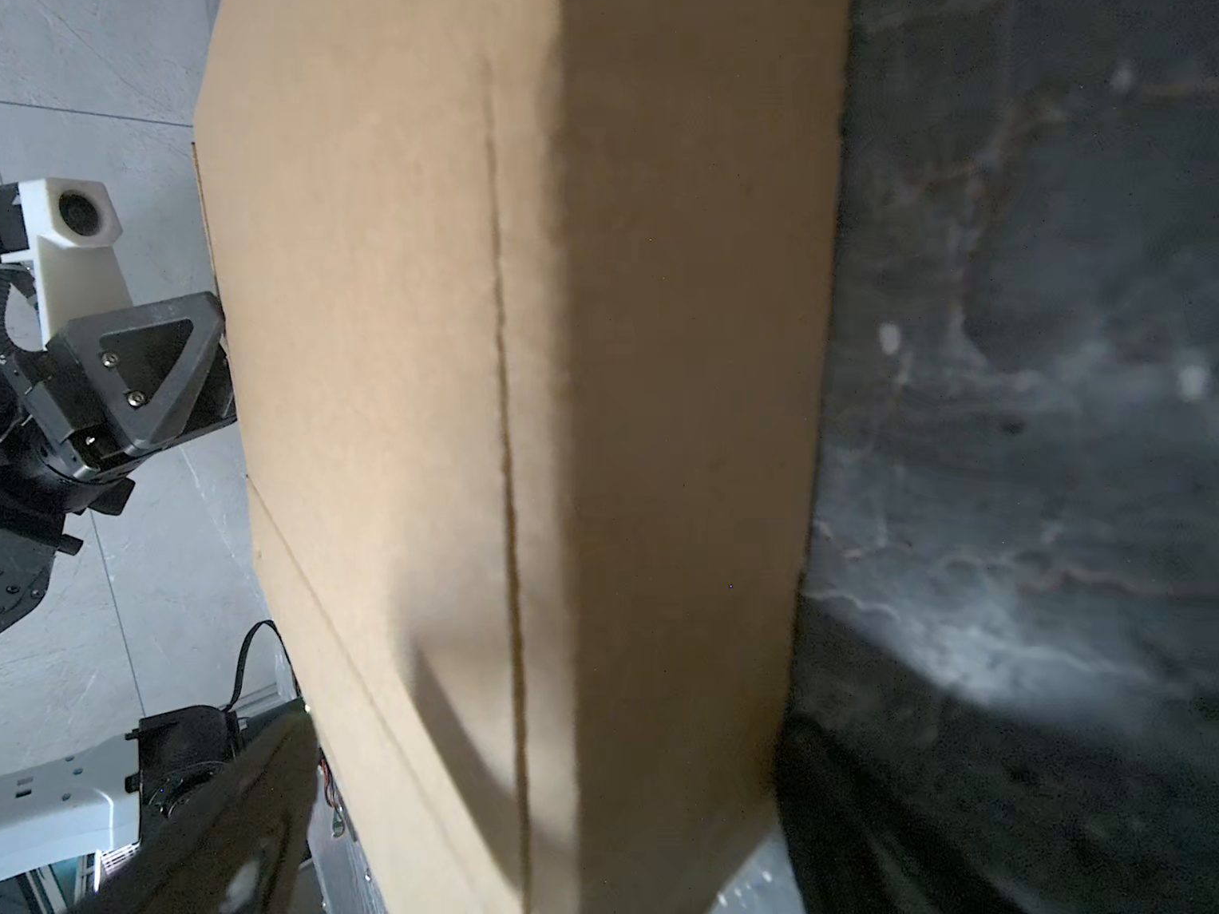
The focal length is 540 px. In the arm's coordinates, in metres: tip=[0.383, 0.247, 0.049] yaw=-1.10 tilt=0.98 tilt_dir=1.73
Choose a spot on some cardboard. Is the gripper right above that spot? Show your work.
Cardboard: pixel (519, 153)
Where the gripper would land: (542, 744)
Error right in the image ≈ 0.023 m (as if seen from straight overhead; perspective puts the point's pixel left of the landing spot)
Error up in the image ≈ 0.083 m
Image right, in the arm's axes = (cos(yaw), sin(yaw)) = (cos(-1.10), sin(-1.10)) = (0.454, -0.891)
Image up, in the arm's axes = (-sin(yaw), cos(yaw)) = (0.891, 0.454)
Move = error right × image right + error up × image up = 0.023 × (0.454, -0.891) + 0.083 × (0.891, 0.454) = (0.084, 0.017) m
Goal = tip + move = (0.383, 0.247) + (0.084, 0.017) = (0.467, 0.264) m
Length of the move = √(0.084² + 0.017²) = 0.086 m
Lined up (within 0.02 m)? 0.086 ≥ 0.02, so no
